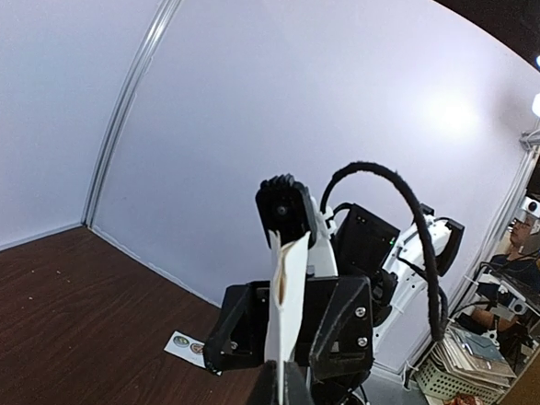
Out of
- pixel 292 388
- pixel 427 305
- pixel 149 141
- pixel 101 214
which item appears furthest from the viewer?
pixel 101 214

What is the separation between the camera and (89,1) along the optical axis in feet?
1.614

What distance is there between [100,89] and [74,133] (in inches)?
5.06

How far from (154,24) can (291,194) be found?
0.777 m

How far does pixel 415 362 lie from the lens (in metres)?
0.701

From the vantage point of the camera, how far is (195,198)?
76.8 centimetres

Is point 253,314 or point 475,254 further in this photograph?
point 475,254

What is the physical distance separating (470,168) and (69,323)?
35.89 inches

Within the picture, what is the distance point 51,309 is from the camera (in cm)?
44.6

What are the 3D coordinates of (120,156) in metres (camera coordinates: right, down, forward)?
(-0.419, -0.133, 0.798)

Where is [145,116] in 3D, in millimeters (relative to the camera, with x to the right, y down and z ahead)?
(-336, -234, 773)

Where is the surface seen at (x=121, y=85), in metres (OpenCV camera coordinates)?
(-0.404, -0.322, 0.742)

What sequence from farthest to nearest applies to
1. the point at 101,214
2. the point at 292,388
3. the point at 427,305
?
the point at 101,214 → the point at 427,305 → the point at 292,388

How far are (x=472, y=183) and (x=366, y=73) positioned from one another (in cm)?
36.8

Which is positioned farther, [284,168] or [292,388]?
[284,168]

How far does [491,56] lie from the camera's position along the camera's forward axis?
23.28 inches

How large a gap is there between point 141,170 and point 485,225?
90.7 cm

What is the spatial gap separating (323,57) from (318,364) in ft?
2.275

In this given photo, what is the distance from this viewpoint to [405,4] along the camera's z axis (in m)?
0.622

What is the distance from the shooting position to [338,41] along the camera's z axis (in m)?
0.666

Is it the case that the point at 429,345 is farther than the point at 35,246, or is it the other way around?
the point at 429,345

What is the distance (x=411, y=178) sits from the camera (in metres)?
0.669

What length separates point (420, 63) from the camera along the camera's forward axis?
63.4cm
